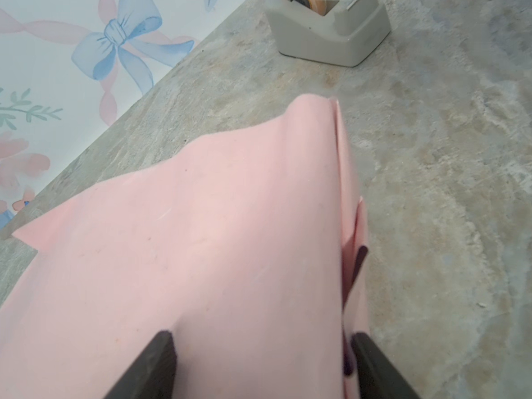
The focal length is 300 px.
Work out how far the gripper fingertips are from the grey tape dispenser. Reply in plain English. Answer: I'd put it at 23.5 cm.
